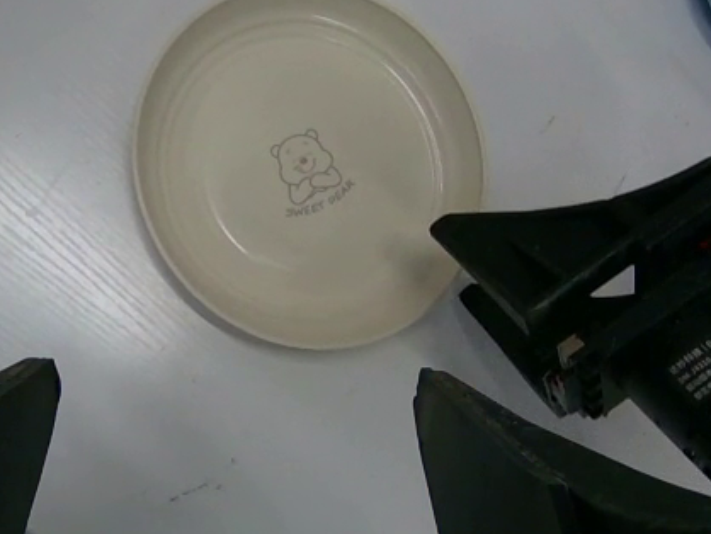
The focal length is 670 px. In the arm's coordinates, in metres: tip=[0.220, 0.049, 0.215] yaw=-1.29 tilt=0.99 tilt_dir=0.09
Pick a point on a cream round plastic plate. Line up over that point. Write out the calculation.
Cream round plastic plate: pixel (305, 142)
Going straight down, the gripper lands at: (139, 369)
Error right in the image ≈ 0.089 m
Error up in the image ≈ 0.127 m
Image right, in the arm's axes = (cos(yaw), sin(yaw)) = (cos(-1.29), sin(-1.29)) = (0.277, -0.961)
Image up, in the arm's axes = (-sin(yaw), cos(yaw)) = (0.961, 0.277)
Move = error right · image right + error up · image up = 0.089 · (0.277, -0.961) + 0.127 · (0.961, 0.277) = (0.147, -0.050) m
New position = tip + move = (0.220, 0.049) + (0.147, -0.050) = (0.367, -0.001) m
Length of the move = √(0.147² + (-0.050)²) = 0.155 m
Lined up before the move (within 0.02 m)? 0.155 ≥ 0.02, so no
